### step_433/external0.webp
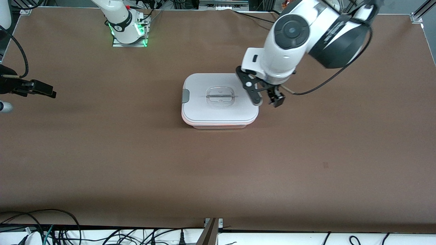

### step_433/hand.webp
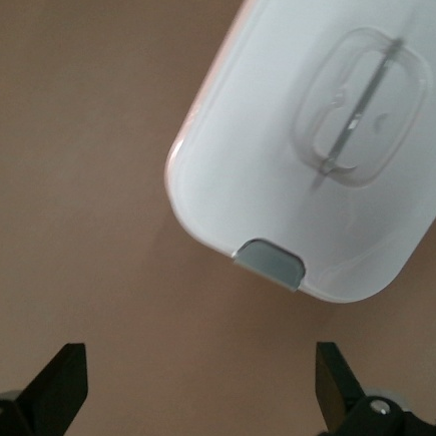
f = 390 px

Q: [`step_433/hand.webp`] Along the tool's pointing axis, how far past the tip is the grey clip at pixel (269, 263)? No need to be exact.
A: 17 centimetres.
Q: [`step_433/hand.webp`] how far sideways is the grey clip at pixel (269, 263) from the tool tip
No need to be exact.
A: 5 centimetres to the right.
